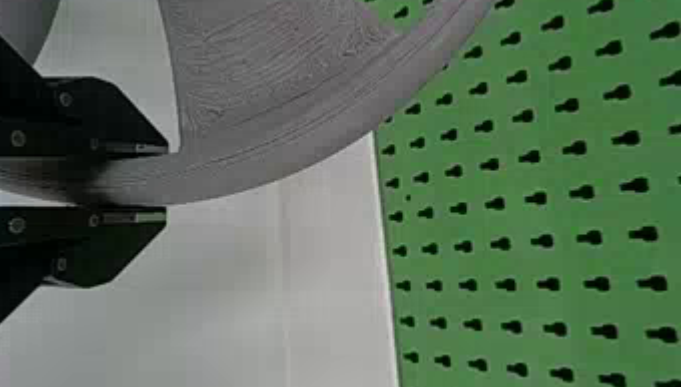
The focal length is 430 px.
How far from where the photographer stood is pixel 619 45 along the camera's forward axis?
0.46 metres

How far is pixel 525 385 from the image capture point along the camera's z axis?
0.51 metres

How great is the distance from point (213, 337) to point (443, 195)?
340 mm

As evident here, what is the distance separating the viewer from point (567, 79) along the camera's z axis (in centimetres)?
48.6

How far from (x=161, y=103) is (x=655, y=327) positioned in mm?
538

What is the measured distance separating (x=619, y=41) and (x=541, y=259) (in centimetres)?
25.3

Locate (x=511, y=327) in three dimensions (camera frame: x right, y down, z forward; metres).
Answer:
(0.211, 0.165, 0.534)

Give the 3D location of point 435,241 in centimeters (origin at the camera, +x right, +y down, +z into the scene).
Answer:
(13.0, 6.5, 59.5)

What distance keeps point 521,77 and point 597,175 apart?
0.15 m

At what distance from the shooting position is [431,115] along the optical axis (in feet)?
1.97

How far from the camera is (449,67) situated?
22.94 inches

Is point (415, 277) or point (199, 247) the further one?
point (415, 277)

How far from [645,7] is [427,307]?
43.3 cm

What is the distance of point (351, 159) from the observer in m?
0.62

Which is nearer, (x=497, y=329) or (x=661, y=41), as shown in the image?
(x=661, y=41)

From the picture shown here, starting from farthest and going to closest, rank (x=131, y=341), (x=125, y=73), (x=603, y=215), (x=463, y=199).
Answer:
(x=463, y=199) > (x=603, y=215) > (x=125, y=73) > (x=131, y=341)

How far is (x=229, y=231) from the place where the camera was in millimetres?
456

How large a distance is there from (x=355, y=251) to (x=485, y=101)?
0.861ft

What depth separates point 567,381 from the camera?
0.48 meters

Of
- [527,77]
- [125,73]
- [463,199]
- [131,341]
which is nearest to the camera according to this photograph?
[131,341]

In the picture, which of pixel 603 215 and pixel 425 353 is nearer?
pixel 603 215

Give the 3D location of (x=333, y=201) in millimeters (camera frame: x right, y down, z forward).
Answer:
(-9, 10, 581)

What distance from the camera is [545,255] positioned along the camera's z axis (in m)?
0.50
